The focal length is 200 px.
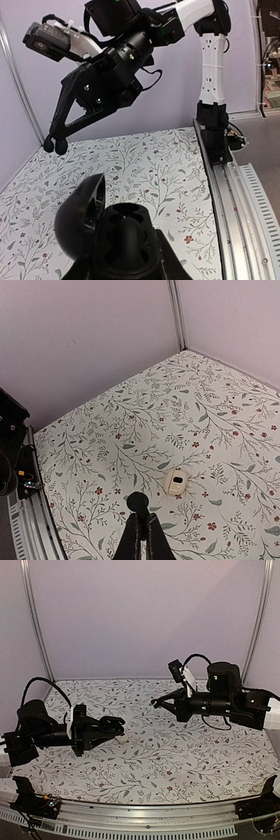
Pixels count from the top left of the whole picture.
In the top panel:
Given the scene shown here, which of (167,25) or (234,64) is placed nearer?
(167,25)

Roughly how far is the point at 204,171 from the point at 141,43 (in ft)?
1.253

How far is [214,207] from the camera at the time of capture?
0.413 meters

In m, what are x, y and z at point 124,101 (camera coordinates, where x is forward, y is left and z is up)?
(0.223, 0.017, 0.044)

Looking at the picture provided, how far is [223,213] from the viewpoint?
0.393m

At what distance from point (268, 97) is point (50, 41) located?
931 mm

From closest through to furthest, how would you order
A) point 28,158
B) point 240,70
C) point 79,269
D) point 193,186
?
1. point 79,269
2. point 193,186
3. point 240,70
4. point 28,158

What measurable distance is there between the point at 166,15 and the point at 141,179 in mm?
412

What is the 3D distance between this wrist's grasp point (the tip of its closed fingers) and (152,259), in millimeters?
30

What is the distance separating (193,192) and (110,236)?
42.1 centimetres

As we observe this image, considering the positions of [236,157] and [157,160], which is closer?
[236,157]

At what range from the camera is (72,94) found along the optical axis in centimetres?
20.1

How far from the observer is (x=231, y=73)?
27.02 inches

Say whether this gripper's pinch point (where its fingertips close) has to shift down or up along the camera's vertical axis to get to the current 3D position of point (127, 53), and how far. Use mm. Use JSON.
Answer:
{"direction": "up", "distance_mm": 164}

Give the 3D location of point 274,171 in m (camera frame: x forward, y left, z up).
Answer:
(0.444, -0.358, -0.084)

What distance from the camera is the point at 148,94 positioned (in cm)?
77.1

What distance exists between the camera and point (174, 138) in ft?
2.303

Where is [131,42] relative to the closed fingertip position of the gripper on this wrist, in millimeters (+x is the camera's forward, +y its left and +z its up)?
(158, 3, 184)

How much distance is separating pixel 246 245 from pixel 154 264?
34.6cm

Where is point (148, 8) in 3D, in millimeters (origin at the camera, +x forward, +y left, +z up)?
(258, -16, 199)

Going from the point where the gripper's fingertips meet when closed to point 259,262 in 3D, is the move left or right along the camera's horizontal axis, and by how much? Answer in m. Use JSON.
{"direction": "right", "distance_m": 0.222}

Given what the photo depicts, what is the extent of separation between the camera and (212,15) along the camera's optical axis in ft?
1.308

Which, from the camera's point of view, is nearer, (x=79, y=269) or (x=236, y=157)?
(x=79, y=269)

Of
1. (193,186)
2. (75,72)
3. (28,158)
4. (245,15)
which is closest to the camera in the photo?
(75,72)

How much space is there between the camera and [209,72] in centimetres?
49.0

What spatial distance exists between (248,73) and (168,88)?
331 millimetres

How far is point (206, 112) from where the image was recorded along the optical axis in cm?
52.7
